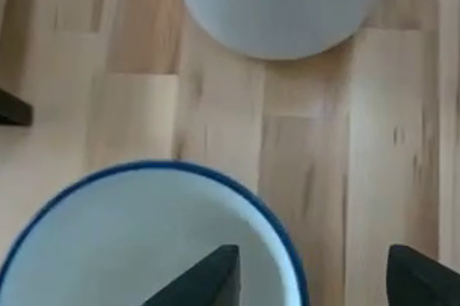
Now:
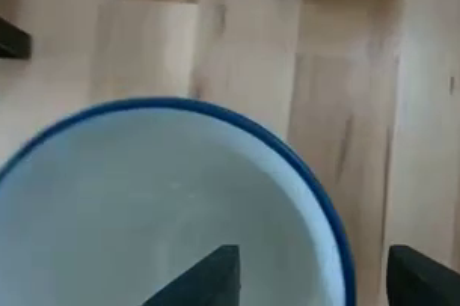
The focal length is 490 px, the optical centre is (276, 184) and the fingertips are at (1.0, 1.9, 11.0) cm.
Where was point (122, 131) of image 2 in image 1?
[127, 189]
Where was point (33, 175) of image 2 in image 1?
[56, 228]
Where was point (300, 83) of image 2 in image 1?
[267, 140]
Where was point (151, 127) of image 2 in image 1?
[150, 185]
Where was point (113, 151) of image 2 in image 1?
[121, 202]
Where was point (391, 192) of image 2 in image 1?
[349, 228]
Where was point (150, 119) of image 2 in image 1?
[149, 178]
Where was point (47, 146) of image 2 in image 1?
[71, 201]
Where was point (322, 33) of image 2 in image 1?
[283, 97]
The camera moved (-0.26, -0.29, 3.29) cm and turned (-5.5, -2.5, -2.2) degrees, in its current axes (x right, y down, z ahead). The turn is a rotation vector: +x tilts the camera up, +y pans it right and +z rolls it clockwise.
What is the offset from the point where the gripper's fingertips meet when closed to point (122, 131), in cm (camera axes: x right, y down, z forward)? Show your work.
Match in image 1: (127, 189)
Lens distortion: small
Corrected for the turn = (127, 189) rotated by (5.5, 2.5, 2.2) degrees = (150, 137)
Parallax in x = 150 - 122 = 28 px
Pixels from centre = 150 - 276 = -126 px
Depth = (focal length × move right - pixels from centre × move ahead) / parallax = (490 × (-0.26) - (-126) × 3.29) / 28 = (-127.4 - (-414.54)) / 28 = 287.14 / 28 = 10.3 cm
Right of the camera = (x - centre x) × depth / focal length = (122 - 276) × 10.3 / 490 = -3.2 cm
Down from the camera = (y - centre y) × depth / focal length = (131 - 184) × 10.3 / 490 = -1.1 cm
Offset = (right, down, depth) - fingertips = (-3.2, -1.1, 10.3) - (1.0, 1.9, 11.0) = (-4.2, -3.0, -0.7) cm
Between the fingers? no
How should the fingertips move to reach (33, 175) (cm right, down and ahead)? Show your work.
Match in image 1: (56, 228)
Lens distortion: small
Corrected for the turn = (56, 228) rotated by (5.5, 2.5, 2.2) degrees = (81, 173)
Parallax in x = 81 - 33 = 48 px
Pixels from centre = 81 - 276 = -195 px
Depth = (focal length × move right - pixels from centre × move ahead) / parallax = (490 × (-0.26) - (-195) × 3.29) / 48 = (-127.4 - (-641.55)) / 48 = 514.15 / 48 = 10.7 cm
Right of the camera = (x - centre x) × depth / focal length = (33 - 276) × 10.7 / 490 = -5.3 cm
Down from the camera = (y - centre y) × depth / focal length = (175 - 184) × 10.7 / 490 = -0.2 cm
Offset = (right, down, depth) - fingertips = (-5.3, -0.2, 10.7) - (1.0, 1.9, 11.0) = (-6.3, -2.1, -0.3) cm
Between the fingers? no
